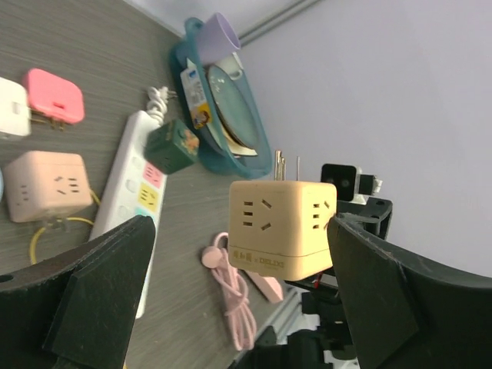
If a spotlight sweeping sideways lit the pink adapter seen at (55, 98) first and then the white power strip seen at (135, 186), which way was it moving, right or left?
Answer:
Right
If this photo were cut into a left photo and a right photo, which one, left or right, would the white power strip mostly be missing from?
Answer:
Right
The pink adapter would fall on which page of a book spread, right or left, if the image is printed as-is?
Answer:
Left
